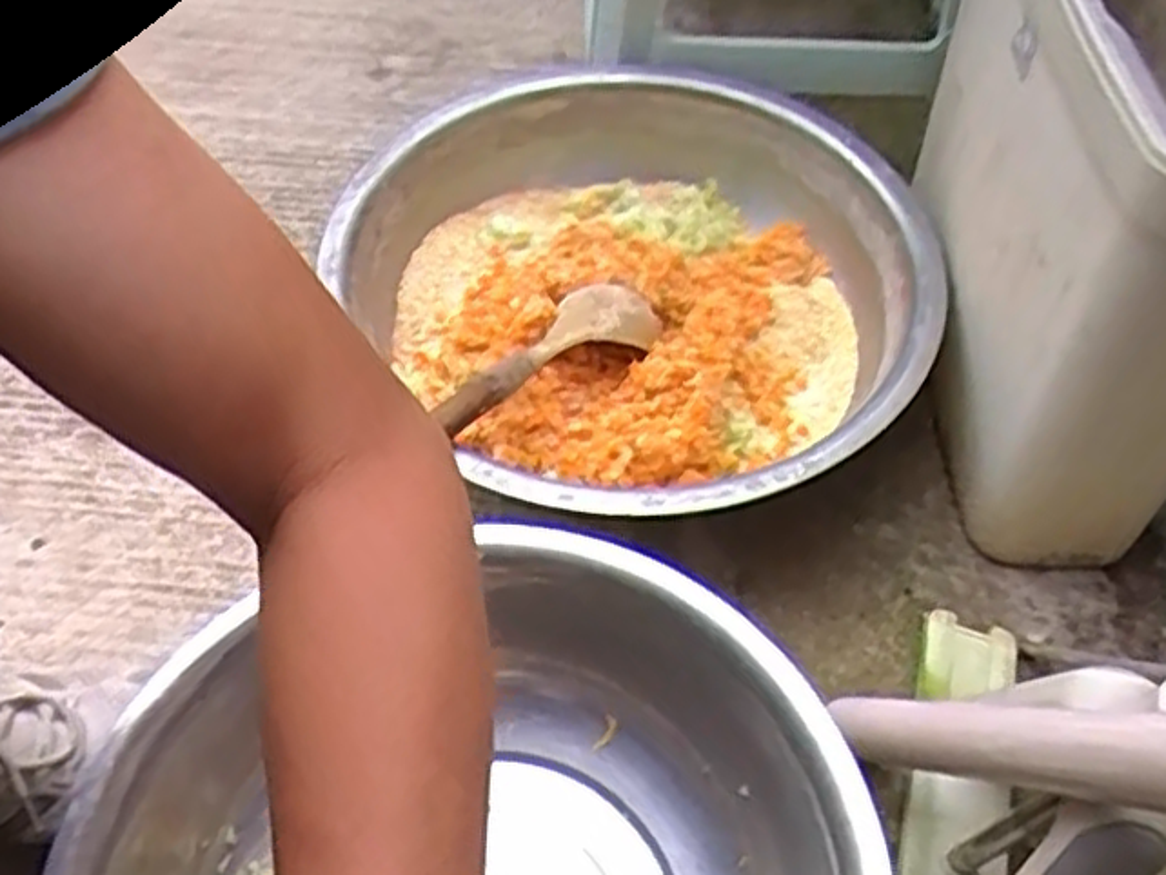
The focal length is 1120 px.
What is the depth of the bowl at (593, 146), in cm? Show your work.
Edge pixels: (324, 282), (950, 286)
Physical size ~ 42.8 cm
Apparent size = sqrt((950 - 324)**2 + (286 - 282)**2) = 626 px
Depth = focal length * physical size / apparent size = 1120 * 42.8 / 626 = 76.6 cm
